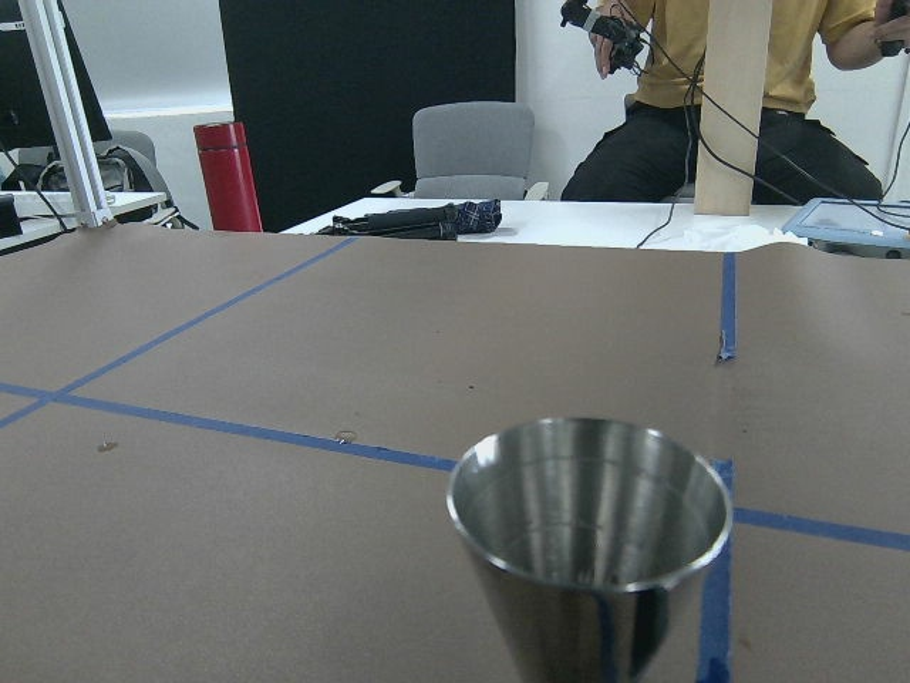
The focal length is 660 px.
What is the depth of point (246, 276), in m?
0.650
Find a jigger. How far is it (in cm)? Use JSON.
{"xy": [589, 520], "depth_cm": 13.9}
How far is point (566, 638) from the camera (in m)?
0.108
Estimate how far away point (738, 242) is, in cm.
85.6
